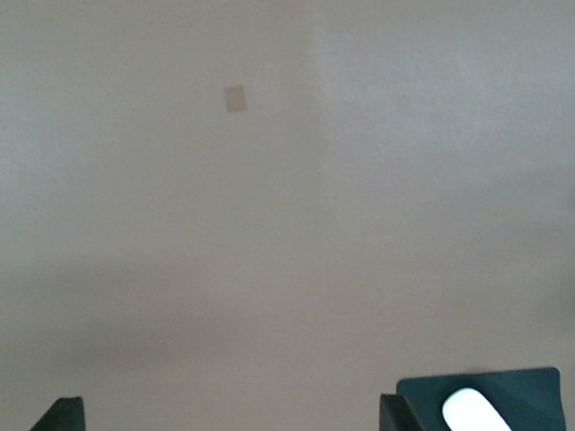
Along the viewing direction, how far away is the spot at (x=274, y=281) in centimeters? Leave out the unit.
60.4
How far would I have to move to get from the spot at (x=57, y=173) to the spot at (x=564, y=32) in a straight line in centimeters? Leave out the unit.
62.0
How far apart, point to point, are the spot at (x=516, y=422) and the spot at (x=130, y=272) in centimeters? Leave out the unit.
51.5
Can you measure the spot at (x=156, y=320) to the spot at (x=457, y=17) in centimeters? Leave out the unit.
50.7
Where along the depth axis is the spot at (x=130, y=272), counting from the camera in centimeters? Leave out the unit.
59.4
